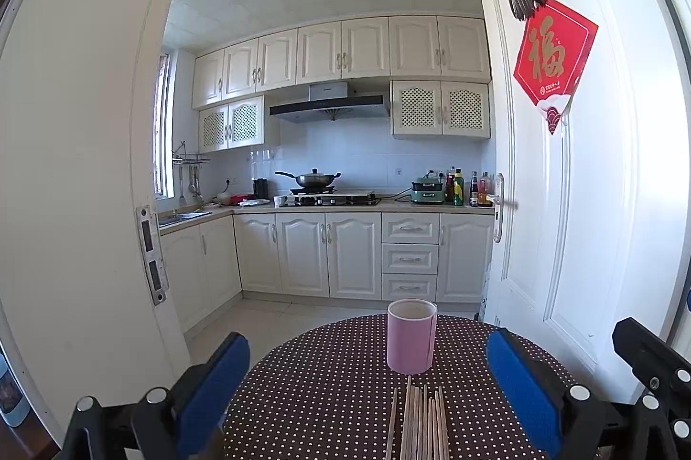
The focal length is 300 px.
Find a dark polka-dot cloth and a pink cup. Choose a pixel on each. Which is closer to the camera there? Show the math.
Dark polka-dot cloth: pixel (309, 433), depth ≈ 34.2 cm
Pink cup: pixel (411, 336), depth ≈ 44.0 cm
Comparison: 34.2 < 44.0
Answer: dark polka-dot cloth
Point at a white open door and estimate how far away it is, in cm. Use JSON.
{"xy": [558, 194], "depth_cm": 59.5}
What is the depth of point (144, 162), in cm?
29.8
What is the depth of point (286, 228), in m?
2.104
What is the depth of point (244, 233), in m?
2.162
